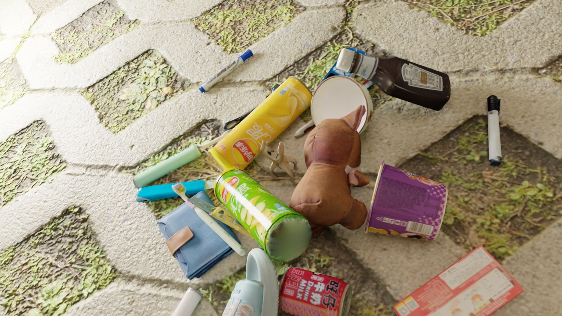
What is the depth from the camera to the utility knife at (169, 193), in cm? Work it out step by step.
Edge pixels: (137, 195), (214, 184)
True size parallel to the image plane ~ 14.8 cm
Size in the image = sqrt((214 - 137)**2 + (195 - 184)**2) = 78 px
Focal length ~ 400 px
Depth = focal length * true size / size in the image = 400 * 14.8 / 78 = 75.9 cm
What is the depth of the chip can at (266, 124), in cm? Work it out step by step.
Edge pixels: (219, 165), (305, 86)
True size parallel to the image plane ~ 21.9 cm
Size in the image = sqrt((305 - 219)**2 + (165 - 86)**2) = 117 px
Depth = focal length * true size / size in the image = 400 * 21.9 / 117 = 74.9 cm
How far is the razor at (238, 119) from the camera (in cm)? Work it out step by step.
Edge pixels: (223, 128), (280, 85)
True size parallel to the image plane ~ 14.3 cm
Size in the image = sqrt((280 - 223)**2 + (128 - 85)**2) = 71 px
Depth = focal length * true size / size in the image = 400 * 14.3 / 71 = 80.6 cm
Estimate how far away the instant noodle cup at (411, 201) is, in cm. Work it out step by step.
Edge pixels: (372, 196), (444, 214)
True size parallel to the image plane ~ 10.9 cm
Size in the image = sqrt((444 - 372)**2 + (214 - 196)**2) = 74 px
Depth = focal length * true size / size in the image = 400 * 10.9 / 74 = 58.9 cm
